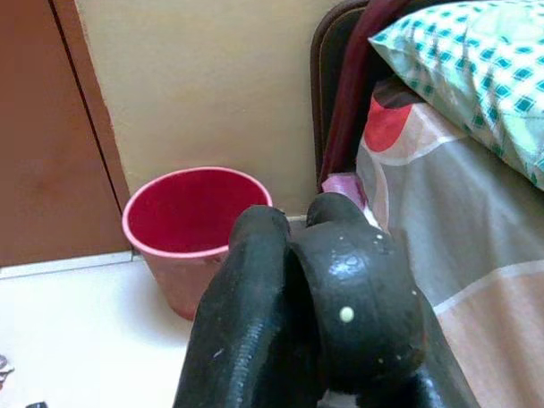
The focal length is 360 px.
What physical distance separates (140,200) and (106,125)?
170 mm

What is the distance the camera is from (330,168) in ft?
2.571

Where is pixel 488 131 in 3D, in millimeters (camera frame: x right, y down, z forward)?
(245, -83, 411)

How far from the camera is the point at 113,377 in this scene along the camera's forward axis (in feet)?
2.554

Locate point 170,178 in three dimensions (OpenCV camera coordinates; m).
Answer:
(-0.230, -0.059, 0.827)

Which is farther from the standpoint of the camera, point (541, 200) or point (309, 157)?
point (309, 157)

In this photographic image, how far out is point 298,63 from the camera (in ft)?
2.403

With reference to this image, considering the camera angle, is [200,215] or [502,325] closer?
[502,325]

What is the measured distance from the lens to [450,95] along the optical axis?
0.463 meters

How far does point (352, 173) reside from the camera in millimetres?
757

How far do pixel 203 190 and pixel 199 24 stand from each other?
14.23 inches

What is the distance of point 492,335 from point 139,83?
702 millimetres

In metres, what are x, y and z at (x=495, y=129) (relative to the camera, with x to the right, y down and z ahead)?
(0.245, -0.082, 0.398)

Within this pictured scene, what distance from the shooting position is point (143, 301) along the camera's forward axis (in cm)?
90.7

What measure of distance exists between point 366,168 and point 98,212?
25.48 inches

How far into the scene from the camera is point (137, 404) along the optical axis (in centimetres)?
74.3

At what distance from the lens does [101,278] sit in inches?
37.25

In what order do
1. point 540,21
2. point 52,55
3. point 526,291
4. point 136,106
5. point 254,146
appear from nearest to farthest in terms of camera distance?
point 526,291 < point 540,21 < point 52,55 < point 136,106 < point 254,146

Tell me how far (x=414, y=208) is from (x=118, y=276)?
2.501 ft

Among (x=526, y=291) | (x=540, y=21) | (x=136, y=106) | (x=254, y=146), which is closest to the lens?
(x=526, y=291)

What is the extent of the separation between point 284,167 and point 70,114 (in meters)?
0.480

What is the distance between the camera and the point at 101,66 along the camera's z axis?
26.55 inches

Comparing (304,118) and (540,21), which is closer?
(540,21)
